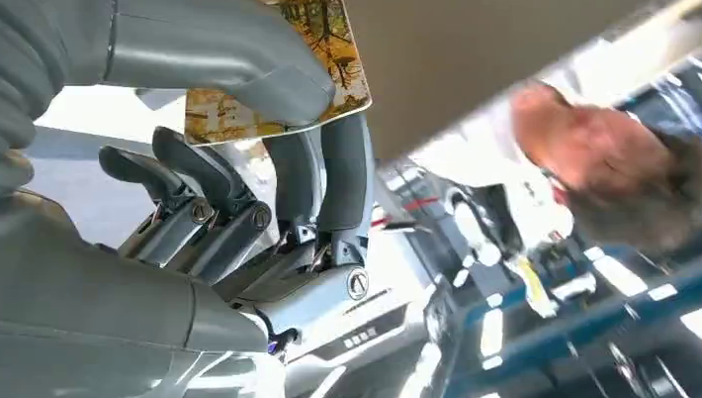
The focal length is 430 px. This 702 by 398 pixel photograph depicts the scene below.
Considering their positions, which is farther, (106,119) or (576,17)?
(106,119)

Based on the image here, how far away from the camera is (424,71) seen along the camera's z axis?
0.352m

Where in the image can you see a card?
(308, 47)

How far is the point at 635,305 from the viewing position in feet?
11.273

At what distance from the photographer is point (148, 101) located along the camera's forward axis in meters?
0.492

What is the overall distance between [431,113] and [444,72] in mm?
35

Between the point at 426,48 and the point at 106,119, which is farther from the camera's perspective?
the point at 106,119

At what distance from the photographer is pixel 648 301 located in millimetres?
3415

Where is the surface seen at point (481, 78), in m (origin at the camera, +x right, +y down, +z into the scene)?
(0.100, -0.093, 0.334)

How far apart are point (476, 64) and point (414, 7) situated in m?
0.080

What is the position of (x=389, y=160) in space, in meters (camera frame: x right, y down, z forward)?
(0.030, -0.031, 0.347)

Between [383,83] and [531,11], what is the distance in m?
0.124

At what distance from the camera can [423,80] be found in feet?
1.151

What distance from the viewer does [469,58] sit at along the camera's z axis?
0.341 m

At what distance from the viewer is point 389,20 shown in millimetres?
374

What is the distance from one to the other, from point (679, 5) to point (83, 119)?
272.9 cm

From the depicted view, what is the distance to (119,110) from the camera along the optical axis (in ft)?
1.653
